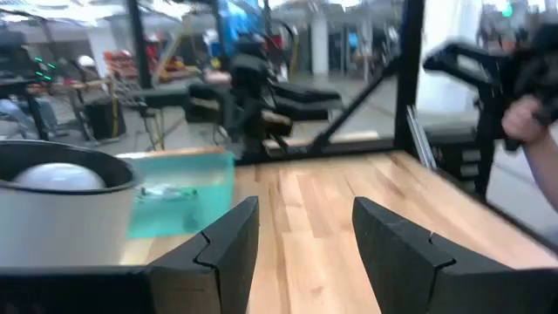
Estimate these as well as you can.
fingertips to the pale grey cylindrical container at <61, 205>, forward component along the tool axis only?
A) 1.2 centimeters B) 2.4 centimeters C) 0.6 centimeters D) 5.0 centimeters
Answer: D
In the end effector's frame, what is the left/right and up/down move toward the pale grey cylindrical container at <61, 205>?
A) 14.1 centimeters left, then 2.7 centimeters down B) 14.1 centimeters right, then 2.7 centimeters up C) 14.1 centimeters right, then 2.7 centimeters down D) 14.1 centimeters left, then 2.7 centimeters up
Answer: A
